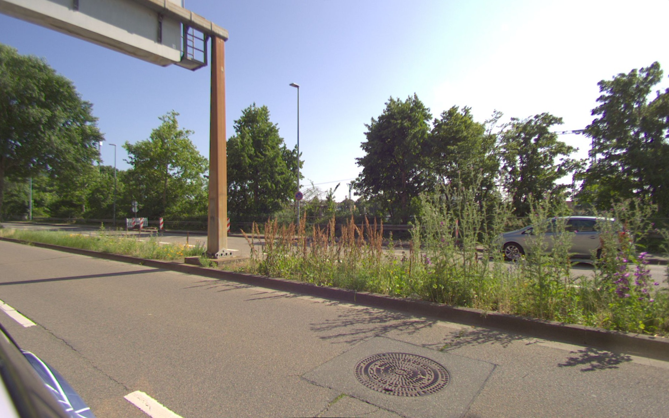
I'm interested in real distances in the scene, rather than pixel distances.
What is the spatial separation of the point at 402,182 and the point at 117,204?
40.5 metres

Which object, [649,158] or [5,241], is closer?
[649,158]

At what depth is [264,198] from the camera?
115 ft

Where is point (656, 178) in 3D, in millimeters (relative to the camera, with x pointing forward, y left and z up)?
(14982, -14109, 1245)

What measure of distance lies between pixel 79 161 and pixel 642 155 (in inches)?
1432

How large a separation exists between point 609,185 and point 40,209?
80376 millimetres

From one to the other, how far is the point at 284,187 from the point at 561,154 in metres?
18.9

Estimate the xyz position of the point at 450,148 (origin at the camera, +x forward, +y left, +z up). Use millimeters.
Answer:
(18306, -6348, 3028)

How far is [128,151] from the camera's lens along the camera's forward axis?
38247mm

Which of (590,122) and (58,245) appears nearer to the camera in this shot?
(58,245)

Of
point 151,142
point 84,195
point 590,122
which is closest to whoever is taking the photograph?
point 590,122

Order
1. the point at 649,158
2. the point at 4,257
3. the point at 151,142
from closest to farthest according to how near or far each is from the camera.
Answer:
the point at 4,257
the point at 649,158
the point at 151,142

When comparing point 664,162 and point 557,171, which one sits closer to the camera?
point 664,162

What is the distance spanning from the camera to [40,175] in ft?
100

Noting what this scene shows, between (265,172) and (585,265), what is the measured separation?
2222 centimetres

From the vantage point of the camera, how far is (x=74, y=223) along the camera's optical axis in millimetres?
51552

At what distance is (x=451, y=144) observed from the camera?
2125 centimetres

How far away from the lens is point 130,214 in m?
43.9

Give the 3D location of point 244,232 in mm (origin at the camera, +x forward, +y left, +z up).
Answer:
(7179, 1745, -502)

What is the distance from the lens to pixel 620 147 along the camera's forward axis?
55.8ft

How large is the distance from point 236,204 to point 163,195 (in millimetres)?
12157

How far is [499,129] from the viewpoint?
61.0 ft

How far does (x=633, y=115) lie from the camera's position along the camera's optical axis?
1465cm
